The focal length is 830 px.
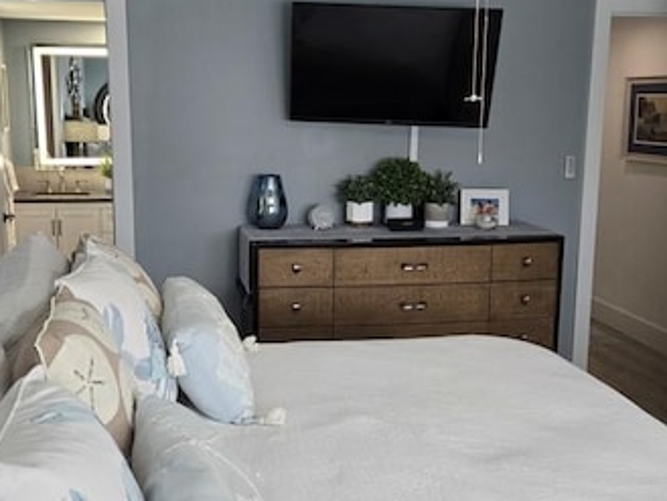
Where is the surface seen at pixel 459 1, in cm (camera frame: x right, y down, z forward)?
(64, -127, 427)

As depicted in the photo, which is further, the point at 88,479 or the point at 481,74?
the point at 481,74

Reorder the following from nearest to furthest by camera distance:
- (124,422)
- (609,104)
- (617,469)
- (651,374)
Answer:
(124,422), (617,469), (651,374), (609,104)

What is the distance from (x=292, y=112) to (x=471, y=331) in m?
1.38

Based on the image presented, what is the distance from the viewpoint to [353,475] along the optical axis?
1796 millimetres

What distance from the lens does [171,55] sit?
13.1ft

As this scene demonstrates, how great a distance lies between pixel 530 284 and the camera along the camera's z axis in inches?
159

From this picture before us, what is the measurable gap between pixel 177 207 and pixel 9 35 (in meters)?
2.89

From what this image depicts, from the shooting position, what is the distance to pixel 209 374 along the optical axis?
2076 millimetres

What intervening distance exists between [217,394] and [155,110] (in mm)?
2287

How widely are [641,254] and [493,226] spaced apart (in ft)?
6.63

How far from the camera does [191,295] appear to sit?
2.42 m

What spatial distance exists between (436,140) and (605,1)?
3.71ft

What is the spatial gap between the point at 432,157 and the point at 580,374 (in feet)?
6.55

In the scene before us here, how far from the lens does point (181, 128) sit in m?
4.06

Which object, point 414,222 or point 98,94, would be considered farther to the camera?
point 98,94

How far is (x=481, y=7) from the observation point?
4281mm

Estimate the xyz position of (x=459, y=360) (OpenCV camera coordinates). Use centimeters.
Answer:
(40, 35, 265)

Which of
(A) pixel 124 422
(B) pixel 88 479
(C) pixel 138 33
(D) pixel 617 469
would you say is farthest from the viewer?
(C) pixel 138 33

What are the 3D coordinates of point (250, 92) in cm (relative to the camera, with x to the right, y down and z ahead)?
(-41, -78, 411)

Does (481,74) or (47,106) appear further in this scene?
(47,106)

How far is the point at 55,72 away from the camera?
20.4 feet

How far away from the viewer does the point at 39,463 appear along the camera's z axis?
1.02 m
